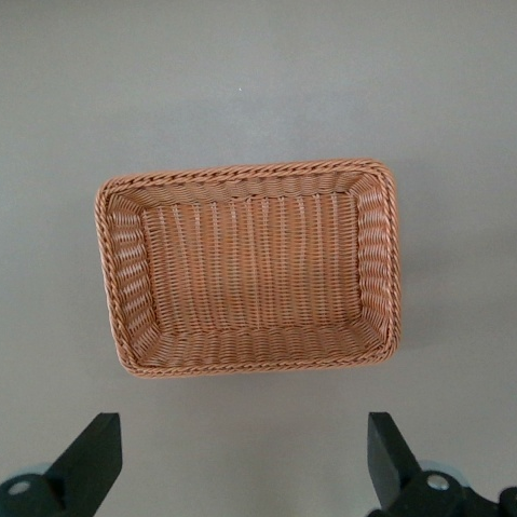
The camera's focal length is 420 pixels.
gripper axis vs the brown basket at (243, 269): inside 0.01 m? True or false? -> false
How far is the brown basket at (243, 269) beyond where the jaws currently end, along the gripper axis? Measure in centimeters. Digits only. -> 38.1
